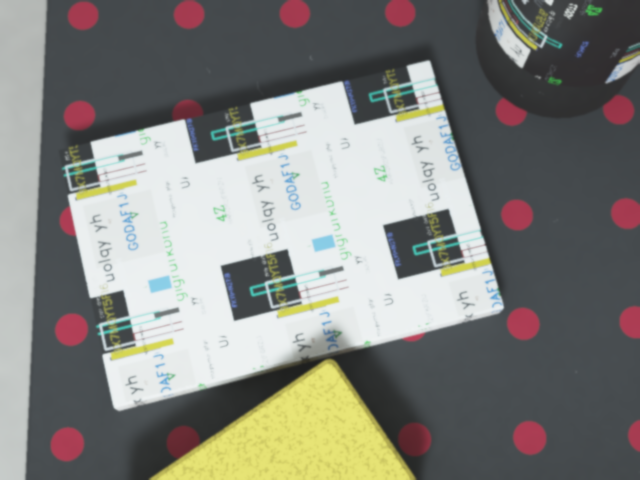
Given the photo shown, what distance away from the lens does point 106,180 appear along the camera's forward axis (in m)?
0.518

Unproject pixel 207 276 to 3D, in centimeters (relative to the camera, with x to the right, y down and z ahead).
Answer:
(-4.9, 1.6, 50.8)

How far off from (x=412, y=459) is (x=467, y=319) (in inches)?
2.59

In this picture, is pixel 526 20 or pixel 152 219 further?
pixel 152 219

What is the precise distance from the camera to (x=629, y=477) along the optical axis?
50.1cm

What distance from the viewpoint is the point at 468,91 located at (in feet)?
1.782

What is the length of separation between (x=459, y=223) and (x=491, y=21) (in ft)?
0.293

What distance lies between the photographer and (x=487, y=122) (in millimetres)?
540

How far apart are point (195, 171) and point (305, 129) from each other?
2.09 inches

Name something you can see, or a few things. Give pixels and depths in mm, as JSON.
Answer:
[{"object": "book", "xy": [276, 234], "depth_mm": 513}]

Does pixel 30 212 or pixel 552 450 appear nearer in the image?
pixel 552 450

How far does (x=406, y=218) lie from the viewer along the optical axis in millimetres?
515

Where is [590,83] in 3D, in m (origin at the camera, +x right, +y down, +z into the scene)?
(0.116, -0.067, 0.498)

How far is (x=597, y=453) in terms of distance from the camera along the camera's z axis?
504 mm

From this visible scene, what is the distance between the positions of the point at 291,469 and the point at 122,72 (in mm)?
204

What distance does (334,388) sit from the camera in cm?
47.6

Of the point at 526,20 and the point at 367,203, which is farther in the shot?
the point at 367,203

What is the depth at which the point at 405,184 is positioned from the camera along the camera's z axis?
1.701 feet
